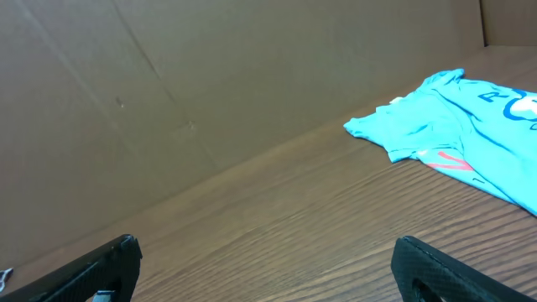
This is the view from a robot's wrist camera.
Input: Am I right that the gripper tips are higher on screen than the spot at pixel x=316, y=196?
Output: no
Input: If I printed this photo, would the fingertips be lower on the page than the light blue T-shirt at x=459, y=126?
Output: yes
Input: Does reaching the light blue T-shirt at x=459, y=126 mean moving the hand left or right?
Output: right
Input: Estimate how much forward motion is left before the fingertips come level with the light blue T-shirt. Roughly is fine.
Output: ~12 inches
